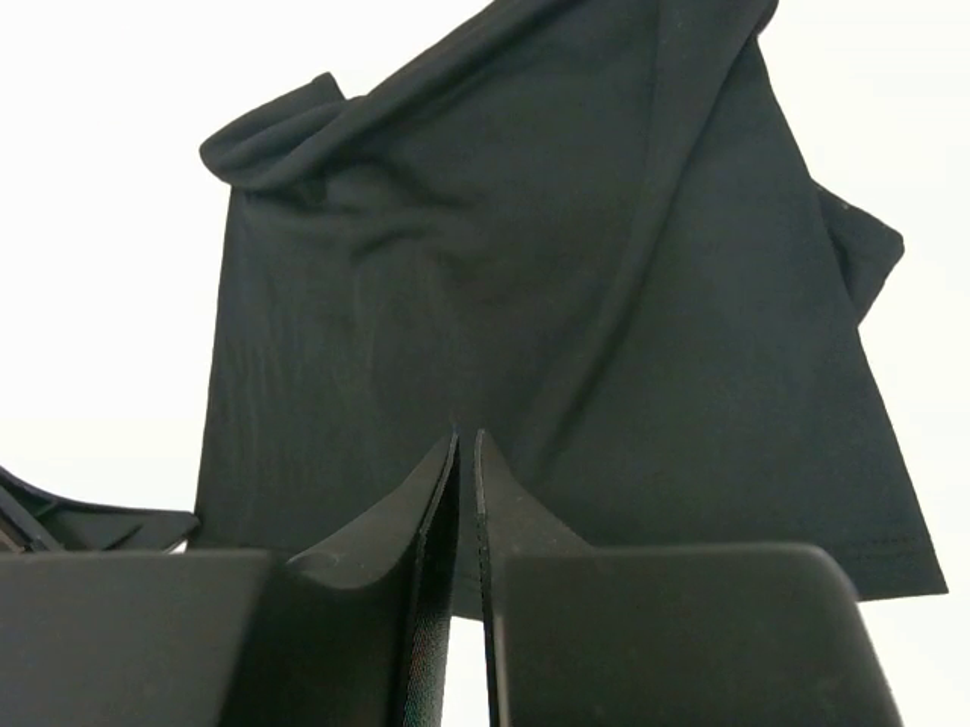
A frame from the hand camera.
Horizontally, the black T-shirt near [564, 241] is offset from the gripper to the right.
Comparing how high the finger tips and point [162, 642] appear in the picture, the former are higher.
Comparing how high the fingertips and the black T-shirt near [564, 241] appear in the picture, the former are lower.
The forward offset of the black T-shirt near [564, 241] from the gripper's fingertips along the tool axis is 16 centimetres.
